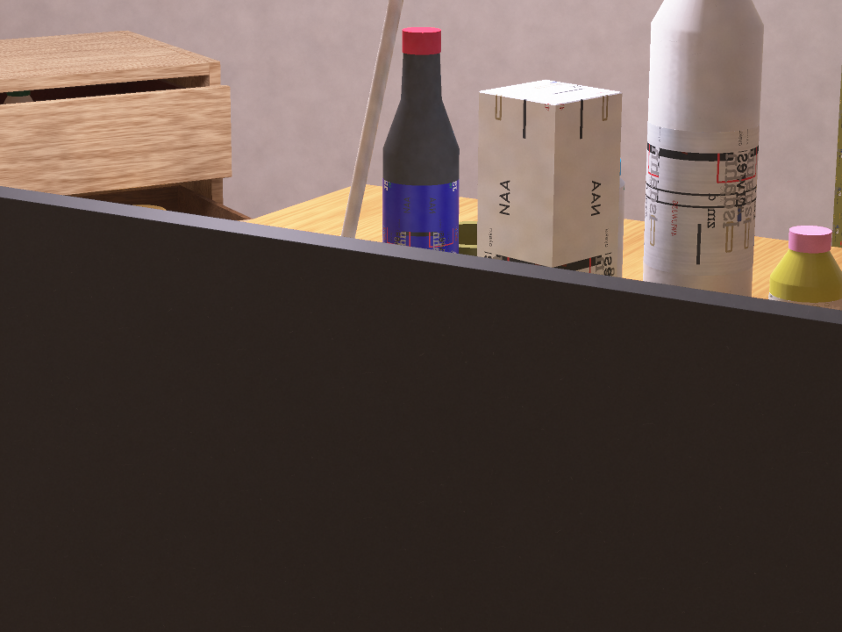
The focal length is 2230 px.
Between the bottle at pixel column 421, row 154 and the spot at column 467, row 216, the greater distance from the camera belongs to the spot at column 467, row 216.
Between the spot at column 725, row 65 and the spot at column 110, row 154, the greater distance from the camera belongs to the spot at column 110, row 154.
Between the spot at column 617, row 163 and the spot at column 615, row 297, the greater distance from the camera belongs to the spot at column 617, row 163.
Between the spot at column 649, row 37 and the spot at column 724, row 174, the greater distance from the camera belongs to the spot at column 649, row 37.
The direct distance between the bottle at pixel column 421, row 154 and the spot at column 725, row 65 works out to 0.24 m.
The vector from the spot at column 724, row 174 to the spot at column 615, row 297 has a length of 0.81 m.
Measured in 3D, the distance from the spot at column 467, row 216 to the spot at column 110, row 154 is 0.82 m.
